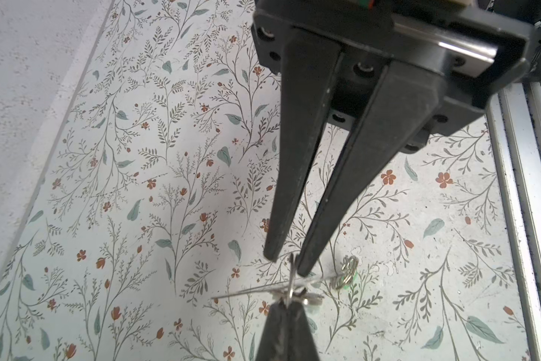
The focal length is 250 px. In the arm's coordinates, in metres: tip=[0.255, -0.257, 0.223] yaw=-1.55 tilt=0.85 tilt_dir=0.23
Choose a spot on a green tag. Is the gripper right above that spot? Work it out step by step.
Green tag: pixel (340, 285)
Spot straight below the gripper: (327, 287)
Error right in the image ≈ 0.015 m
Error up in the image ≈ 0.002 m
Image right, in the arm's axes = (cos(yaw), sin(yaw)) = (cos(-1.55), sin(-1.55)) = (0.021, -1.000)
Image up, in the arm's axes = (-sin(yaw), cos(yaw)) = (1.000, 0.021)
Move = error right × image right + error up × image up = 0.015 × (0.021, -1.000) + 0.002 × (1.000, 0.021) = (0.002, -0.015) m
Target = tip + move = (0.255, -0.257) + (0.002, -0.015) = (0.257, -0.272) m
Length of the move = √(0.002² + (-0.015)²) = 0.015 m
Lined up (within 0.02 m)? 0.015 < 0.02, so yes
